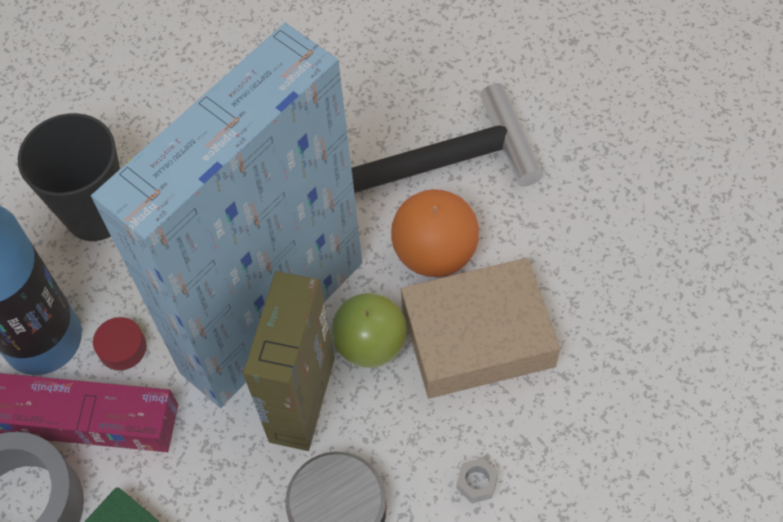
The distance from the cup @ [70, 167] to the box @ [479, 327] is 43 cm.
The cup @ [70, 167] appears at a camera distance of 115 cm.
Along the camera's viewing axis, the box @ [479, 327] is 106 cm out.
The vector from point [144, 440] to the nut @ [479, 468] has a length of 29 cm.
